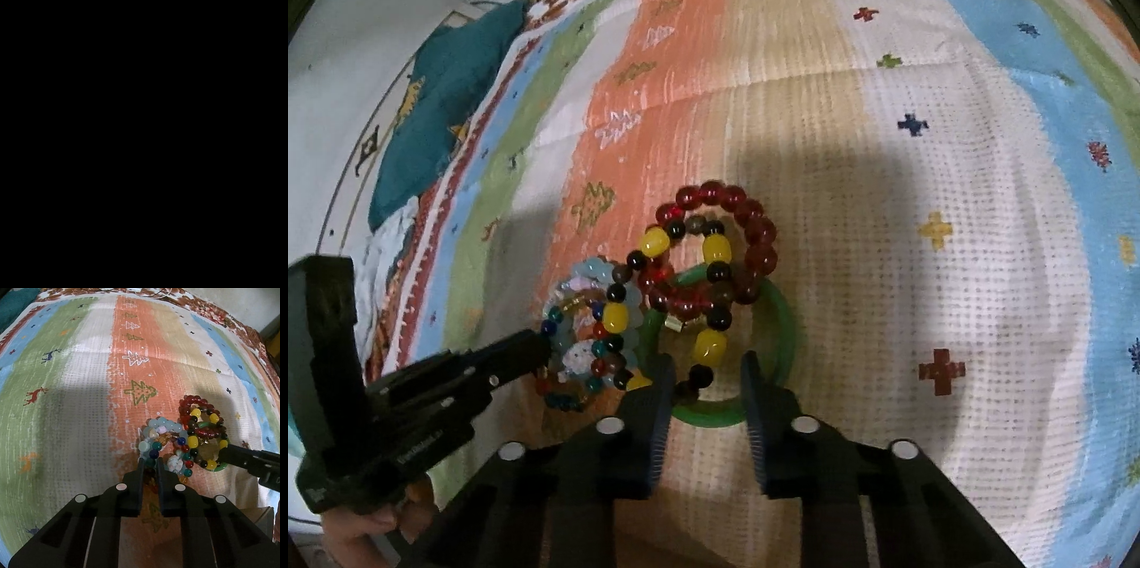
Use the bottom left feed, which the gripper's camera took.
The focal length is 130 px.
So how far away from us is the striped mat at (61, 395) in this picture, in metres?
0.139 metres.

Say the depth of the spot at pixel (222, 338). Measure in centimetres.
37.2 centimetres.

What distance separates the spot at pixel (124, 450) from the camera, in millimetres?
136 millimetres.

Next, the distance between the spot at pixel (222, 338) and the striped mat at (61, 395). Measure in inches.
23.0 inches.

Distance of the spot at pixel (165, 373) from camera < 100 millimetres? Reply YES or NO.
NO.

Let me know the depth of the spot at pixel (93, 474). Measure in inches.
4.7 inches.

